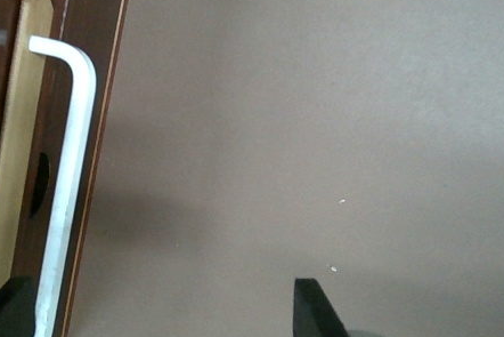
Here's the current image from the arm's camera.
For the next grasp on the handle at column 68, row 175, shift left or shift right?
Left
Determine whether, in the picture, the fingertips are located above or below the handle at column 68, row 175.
Below
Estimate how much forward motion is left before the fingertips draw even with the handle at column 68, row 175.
Approximately 0.043 m
